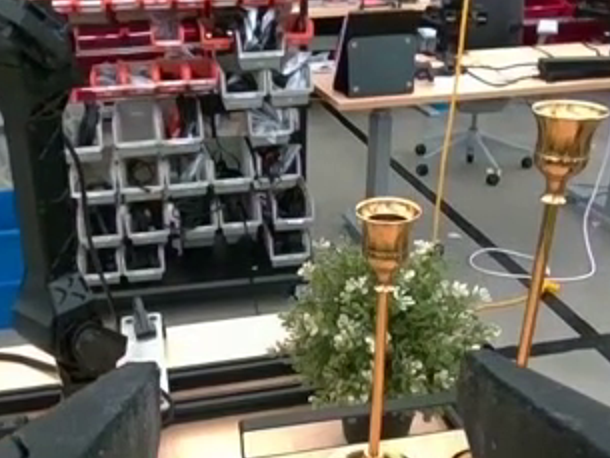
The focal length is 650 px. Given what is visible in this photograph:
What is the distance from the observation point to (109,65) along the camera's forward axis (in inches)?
84.19

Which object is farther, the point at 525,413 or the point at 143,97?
the point at 143,97

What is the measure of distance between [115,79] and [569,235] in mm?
2127

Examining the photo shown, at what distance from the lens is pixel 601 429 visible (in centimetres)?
7.7

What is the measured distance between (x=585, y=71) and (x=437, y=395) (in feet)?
7.678

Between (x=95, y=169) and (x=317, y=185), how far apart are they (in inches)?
57.04

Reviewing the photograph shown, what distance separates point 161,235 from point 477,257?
136.7 cm

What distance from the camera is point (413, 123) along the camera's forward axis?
166.83 inches

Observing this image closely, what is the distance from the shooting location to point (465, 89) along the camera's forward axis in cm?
230.6

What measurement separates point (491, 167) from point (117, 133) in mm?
2207

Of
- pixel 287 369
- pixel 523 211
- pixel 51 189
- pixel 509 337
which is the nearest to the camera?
pixel 51 189

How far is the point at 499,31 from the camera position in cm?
339.6

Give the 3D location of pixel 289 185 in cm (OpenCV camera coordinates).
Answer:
(-6.8, -16.8, 252.5)

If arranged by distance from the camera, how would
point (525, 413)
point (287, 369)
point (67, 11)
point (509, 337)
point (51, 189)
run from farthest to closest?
1. point (509, 337)
2. point (67, 11)
3. point (287, 369)
4. point (51, 189)
5. point (525, 413)

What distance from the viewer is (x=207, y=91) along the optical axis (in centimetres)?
222.3

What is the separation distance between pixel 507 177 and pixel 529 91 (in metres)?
1.399

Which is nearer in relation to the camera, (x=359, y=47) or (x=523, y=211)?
(x=359, y=47)

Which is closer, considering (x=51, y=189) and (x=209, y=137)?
(x=51, y=189)

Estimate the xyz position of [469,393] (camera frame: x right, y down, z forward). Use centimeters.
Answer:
(2.6, 2.6, 10.4)

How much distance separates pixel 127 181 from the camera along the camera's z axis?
2.245 m

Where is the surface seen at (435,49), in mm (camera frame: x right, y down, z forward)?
(524, -735, 2751)

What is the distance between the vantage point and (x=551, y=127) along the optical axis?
1.019 feet

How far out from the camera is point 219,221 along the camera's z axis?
239.9 centimetres
